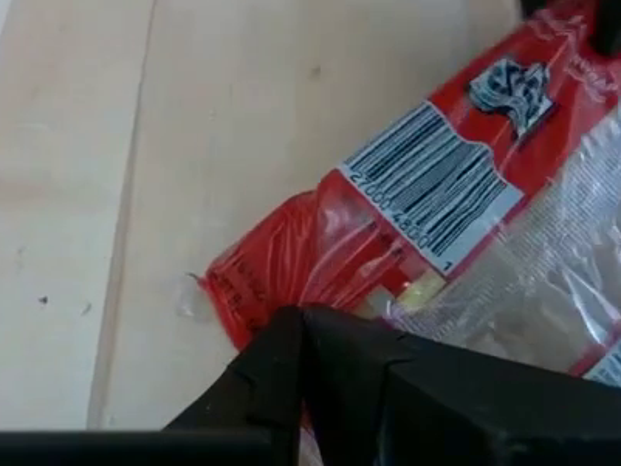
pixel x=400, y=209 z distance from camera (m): 0.119
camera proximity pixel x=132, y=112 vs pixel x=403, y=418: pixel x=403, y=418
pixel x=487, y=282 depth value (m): 0.119
